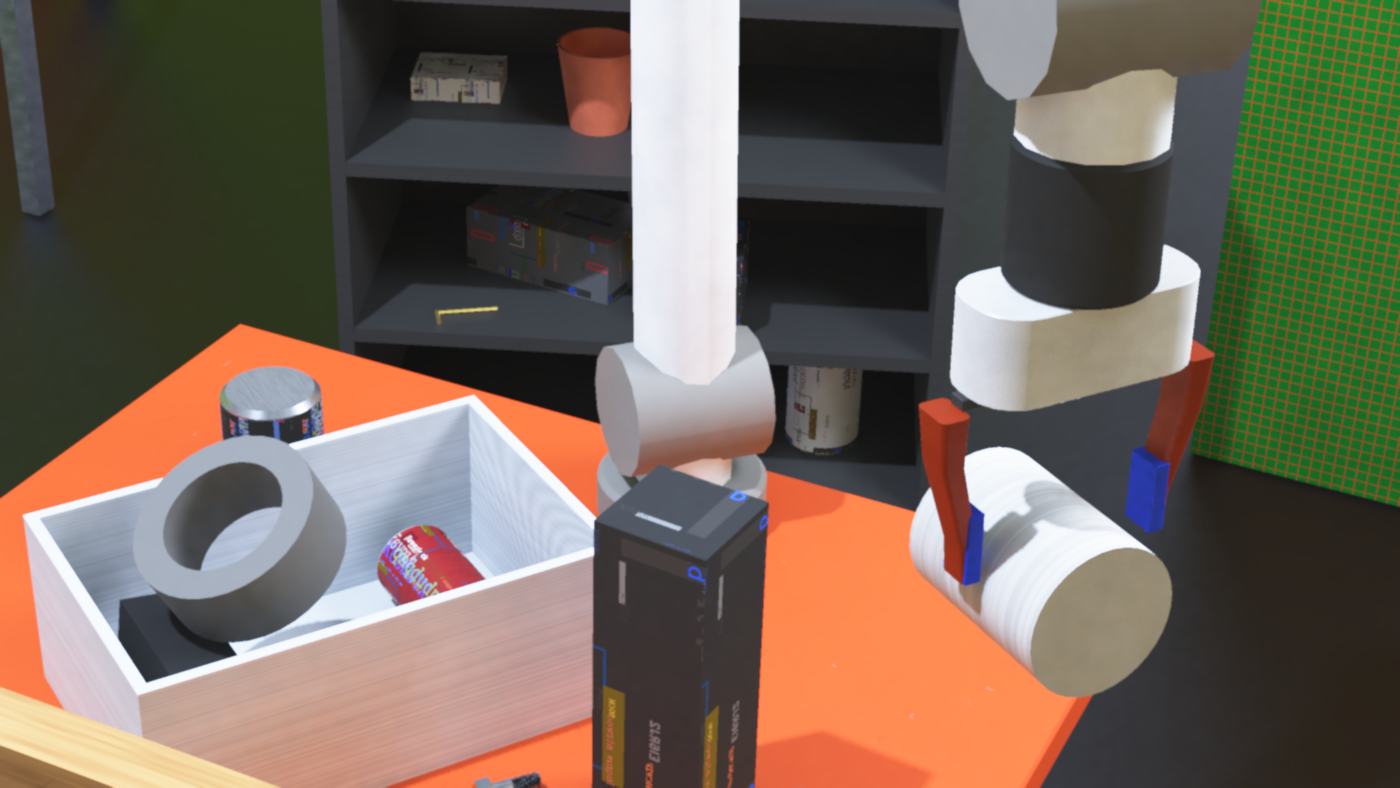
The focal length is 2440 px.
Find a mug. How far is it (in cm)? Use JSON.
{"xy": [1050, 577], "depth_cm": 111.6}
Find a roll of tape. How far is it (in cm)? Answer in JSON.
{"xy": [213, 507], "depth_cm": 146.7}
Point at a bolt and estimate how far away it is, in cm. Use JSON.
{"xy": [511, 782], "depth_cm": 142.9}
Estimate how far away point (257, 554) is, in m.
1.395
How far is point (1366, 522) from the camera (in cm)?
286.1
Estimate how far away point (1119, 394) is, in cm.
310.3
